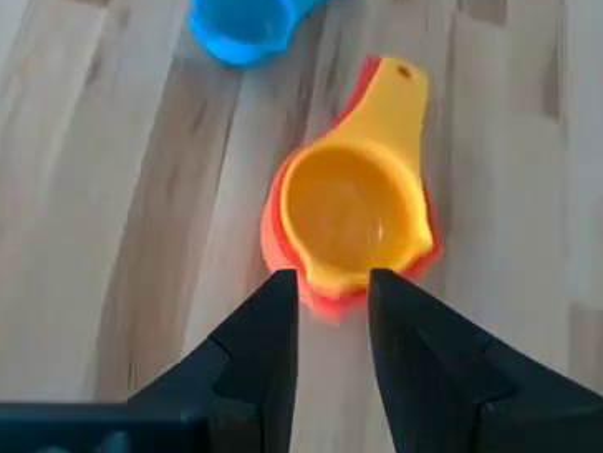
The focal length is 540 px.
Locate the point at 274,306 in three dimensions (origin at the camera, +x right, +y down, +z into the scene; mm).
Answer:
(-4, 13, 87)

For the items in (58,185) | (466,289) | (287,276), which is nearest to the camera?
(287,276)

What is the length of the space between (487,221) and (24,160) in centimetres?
27.6

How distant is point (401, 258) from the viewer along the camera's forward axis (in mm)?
261

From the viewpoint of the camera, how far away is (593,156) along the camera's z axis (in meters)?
0.376

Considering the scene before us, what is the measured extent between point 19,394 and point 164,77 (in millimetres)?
187

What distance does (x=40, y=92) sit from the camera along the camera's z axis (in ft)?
0.965

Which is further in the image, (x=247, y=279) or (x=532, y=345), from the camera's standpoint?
(x=532, y=345)

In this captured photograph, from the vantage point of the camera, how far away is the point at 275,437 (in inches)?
2.69

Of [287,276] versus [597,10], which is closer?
[287,276]

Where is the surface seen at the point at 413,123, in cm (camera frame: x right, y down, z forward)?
(5.8, -5.4, 28.1)

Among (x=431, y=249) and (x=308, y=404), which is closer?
(x=431, y=249)

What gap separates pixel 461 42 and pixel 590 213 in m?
0.146

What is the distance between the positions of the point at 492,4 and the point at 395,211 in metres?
0.215

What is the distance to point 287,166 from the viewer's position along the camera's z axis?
0.840 ft

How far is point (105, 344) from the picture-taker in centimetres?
27.1

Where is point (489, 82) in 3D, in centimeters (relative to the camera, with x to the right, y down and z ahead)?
(13.1, -10.1, 37.2)

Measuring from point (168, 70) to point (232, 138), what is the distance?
0.057 m

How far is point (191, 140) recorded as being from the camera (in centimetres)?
30.9

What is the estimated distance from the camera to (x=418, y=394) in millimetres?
79

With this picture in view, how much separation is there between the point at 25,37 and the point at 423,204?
24.3 cm

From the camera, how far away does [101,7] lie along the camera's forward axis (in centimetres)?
31.6

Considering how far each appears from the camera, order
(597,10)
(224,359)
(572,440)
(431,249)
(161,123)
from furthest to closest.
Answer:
1. (597,10)
2. (161,123)
3. (431,249)
4. (224,359)
5. (572,440)
